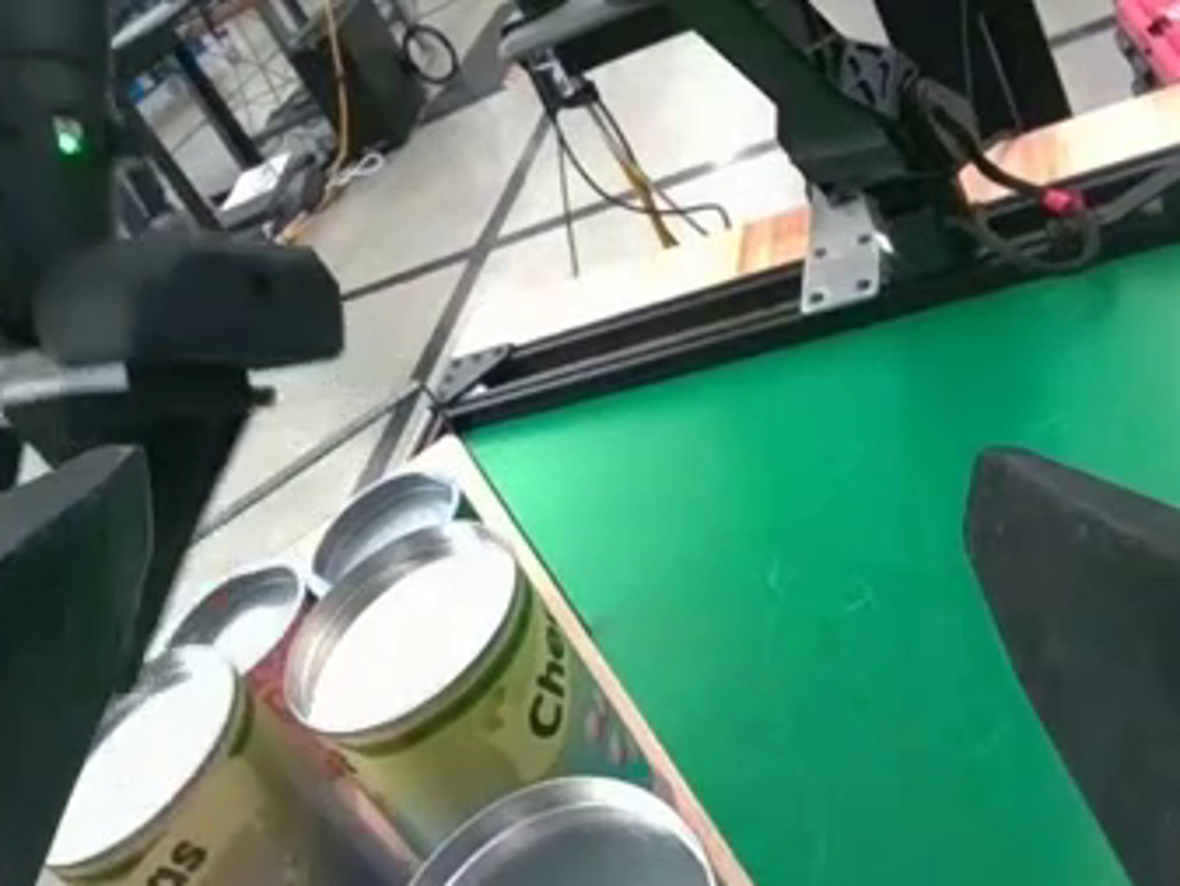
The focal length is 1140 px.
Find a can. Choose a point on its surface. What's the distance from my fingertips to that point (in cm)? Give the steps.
Where the fingertips would meet: at (567, 496), depth ≈ 11.0 cm
Can: at (439, 684), depth ≈ 25.8 cm
Ahead = object depth - fingertip depth = 25.8 - 11.0 = 14.8 cm
Right of the fingertips ≈ -1.5 cm
Down from the fingertips ≈ 6.9 cm
Distance = √(ahead² + right² + down²) = √(14.8² + (-1.5)² + 6.9²) = 16.4 cm
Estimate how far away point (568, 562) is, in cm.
67.2
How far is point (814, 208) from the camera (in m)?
0.792
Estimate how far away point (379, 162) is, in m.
4.767
